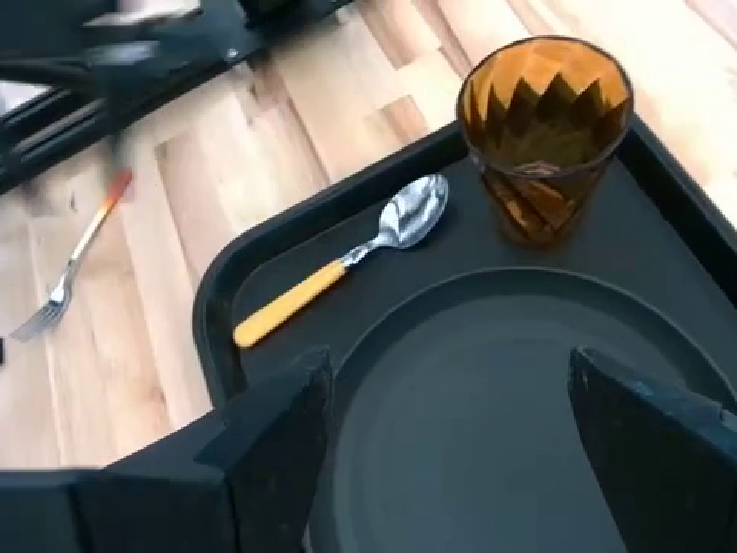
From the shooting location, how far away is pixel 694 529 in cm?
6.5

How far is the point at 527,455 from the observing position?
0.293 meters

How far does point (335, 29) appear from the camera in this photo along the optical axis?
1.565ft

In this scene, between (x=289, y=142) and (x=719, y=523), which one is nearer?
(x=719, y=523)

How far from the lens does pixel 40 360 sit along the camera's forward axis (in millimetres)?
434

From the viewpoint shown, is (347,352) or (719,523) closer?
(719,523)

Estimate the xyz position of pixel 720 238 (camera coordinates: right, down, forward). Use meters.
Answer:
(0.220, -0.024, 0.292)

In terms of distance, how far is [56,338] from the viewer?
0.438 m

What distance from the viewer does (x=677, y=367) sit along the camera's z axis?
27.6 cm

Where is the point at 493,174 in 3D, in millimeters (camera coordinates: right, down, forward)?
(69, -56, 268)

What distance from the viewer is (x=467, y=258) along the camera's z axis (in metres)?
0.354

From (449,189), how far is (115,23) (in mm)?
230

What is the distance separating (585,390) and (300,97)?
0.419 metres

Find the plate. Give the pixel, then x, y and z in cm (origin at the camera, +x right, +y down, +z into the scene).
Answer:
(538, 400), at (10.6, 7.7, 30.2)

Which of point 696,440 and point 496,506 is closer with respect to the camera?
point 696,440

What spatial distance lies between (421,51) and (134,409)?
0.376 metres

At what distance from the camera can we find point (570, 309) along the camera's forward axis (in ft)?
1.001

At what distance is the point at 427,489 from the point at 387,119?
29.0 cm
